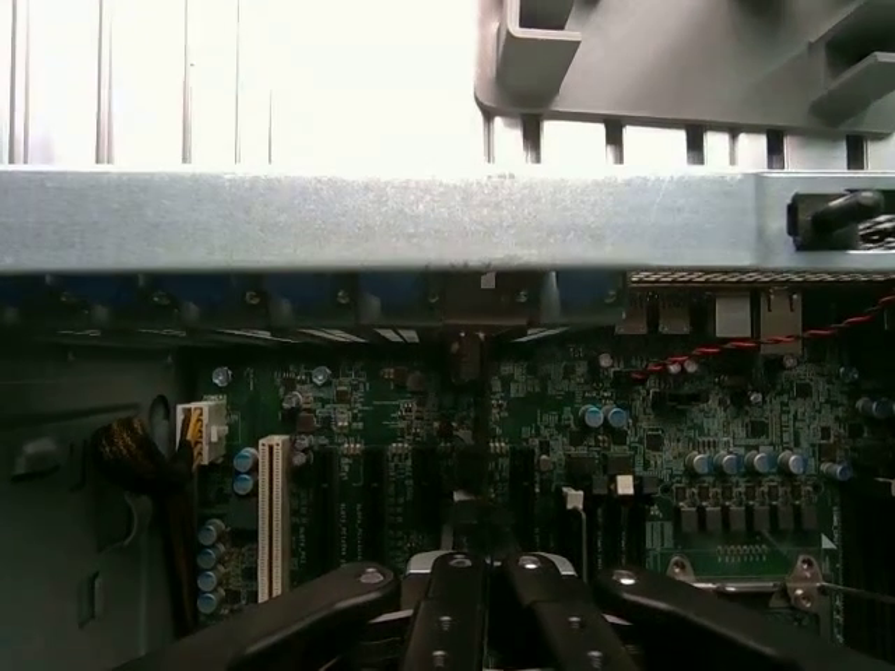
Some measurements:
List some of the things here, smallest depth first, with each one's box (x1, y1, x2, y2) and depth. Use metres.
black cable bundle: [91, 418, 197, 636], 0.163 m
red black twisted wire: [633, 292, 895, 379], 0.225 m
green computer motherboard: [194, 330, 864, 622], 0.231 m
gray plastic part: [475, 0, 895, 134], 0.260 m

